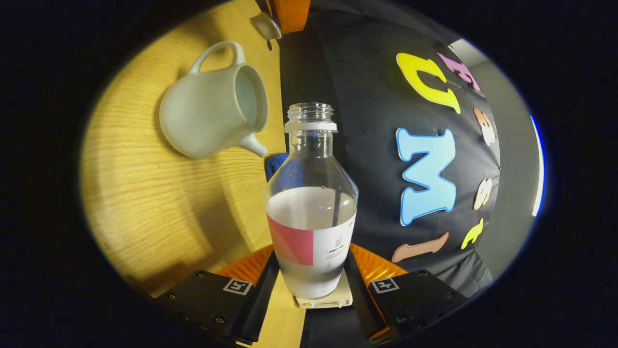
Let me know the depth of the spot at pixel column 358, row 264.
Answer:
0.093m
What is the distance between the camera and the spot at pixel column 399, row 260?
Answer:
0.523m
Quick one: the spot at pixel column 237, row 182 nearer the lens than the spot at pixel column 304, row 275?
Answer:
nope
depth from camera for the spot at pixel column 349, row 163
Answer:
0.466m
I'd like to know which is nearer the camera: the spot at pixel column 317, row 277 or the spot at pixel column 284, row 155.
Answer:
the spot at pixel column 317, row 277
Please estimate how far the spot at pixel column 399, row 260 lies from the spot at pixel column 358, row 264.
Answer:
0.670m
